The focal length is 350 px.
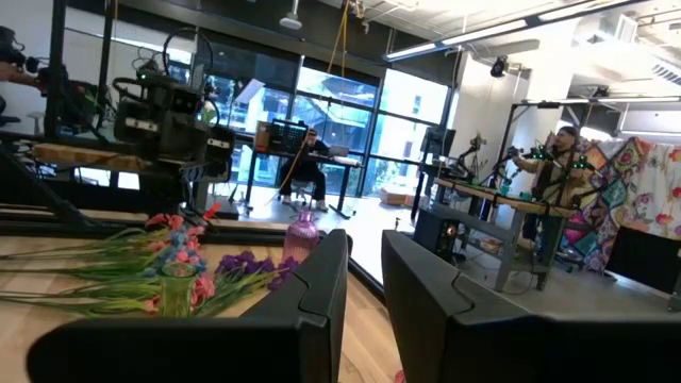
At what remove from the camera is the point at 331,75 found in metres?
4.650

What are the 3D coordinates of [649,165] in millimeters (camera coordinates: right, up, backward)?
(3195, 222, -3512)

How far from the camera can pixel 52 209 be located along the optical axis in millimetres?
631

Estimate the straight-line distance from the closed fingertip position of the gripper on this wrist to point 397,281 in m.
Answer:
0.024

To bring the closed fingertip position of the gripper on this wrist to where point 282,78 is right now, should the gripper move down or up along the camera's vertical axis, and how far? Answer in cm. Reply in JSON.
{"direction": "up", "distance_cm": 141.1}

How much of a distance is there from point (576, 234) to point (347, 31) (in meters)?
3.748

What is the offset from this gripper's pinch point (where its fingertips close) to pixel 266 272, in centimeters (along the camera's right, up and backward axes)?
(-13.1, -12.4, -46.4)

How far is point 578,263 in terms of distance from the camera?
377.9 cm

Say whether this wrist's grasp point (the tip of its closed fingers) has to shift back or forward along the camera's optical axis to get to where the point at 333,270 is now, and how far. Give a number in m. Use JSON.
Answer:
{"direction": "back", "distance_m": 0.033}

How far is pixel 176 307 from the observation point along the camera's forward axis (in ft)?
1.029

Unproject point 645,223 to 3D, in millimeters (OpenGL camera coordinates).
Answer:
(3124, -376, -3482)

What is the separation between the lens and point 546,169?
3.102 meters

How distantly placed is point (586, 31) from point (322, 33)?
2976mm

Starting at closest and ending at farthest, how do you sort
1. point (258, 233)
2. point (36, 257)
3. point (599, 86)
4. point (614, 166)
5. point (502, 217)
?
point (36, 257) < point (258, 233) < point (502, 217) < point (614, 166) < point (599, 86)

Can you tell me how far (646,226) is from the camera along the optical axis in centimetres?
347.5

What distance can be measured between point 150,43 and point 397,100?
3236mm

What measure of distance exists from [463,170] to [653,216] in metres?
1.896

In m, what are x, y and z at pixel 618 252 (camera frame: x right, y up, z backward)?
(3.026, -0.710, -3.694)

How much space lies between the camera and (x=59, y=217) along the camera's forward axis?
2.033 feet

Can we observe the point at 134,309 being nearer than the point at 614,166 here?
Yes

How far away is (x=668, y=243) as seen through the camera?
11.165 feet

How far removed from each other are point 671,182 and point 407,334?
466.3 centimetres

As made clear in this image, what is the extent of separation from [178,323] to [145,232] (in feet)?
2.294

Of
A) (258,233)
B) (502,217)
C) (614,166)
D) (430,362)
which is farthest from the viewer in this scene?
(614,166)

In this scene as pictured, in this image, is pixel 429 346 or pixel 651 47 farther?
pixel 651 47

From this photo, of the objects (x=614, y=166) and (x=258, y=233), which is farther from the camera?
(x=614, y=166)

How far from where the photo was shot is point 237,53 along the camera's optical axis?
419.5 cm
